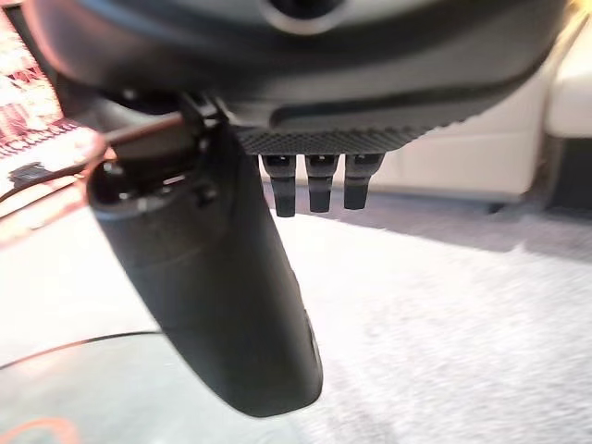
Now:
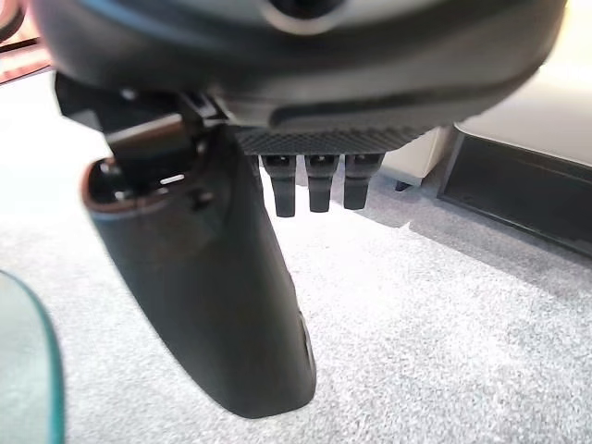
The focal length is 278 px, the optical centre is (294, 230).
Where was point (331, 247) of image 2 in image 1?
[436, 284]
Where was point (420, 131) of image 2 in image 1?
on the gripper
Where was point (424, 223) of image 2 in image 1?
[539, 242]
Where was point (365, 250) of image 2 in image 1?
[479, 281]
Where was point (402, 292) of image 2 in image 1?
[547, 325]
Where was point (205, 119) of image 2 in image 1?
on the gripper
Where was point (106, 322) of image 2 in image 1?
hidden
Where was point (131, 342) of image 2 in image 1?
hidden
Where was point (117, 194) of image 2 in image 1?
on the gripper
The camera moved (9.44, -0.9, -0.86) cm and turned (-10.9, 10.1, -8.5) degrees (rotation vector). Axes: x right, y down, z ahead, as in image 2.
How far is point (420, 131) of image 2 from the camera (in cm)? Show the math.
Same point in image 1: it moves with the camera, so can't triangulate
Depth by eye ≈ 6.7 cm
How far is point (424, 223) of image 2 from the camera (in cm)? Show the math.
Same point in image 1: (539, 242)
Lens distortion: small
Corrected for the turn = (539, 242) rotated by (10.9, -10.1, 8.5) degrees = (463, 219)
Shift in x = 463 − 424 = 39 px
Pixels from centre = 463 − 294 = 169 px
Depth = (focal length × move right − pixels from centre × move ahead) ÷ shift = (278 × 9.44 − 169 × (-0.86)) ÷ 39 = (2624.32 − (-145.34)) ÷ 39 = 2769.66 ÷ 39 = 71.0 cm
